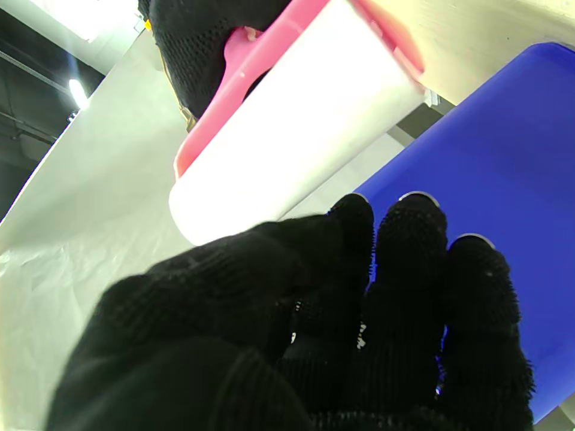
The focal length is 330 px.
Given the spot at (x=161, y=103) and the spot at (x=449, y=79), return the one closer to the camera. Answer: The spot at (x=449, y=79)
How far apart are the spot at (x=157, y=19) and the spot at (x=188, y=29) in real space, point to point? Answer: 2cm
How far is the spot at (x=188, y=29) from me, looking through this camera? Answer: 16cm
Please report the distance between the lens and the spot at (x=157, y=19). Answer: 17cm
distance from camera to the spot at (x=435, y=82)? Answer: 47cm
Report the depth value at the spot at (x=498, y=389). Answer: 9cm
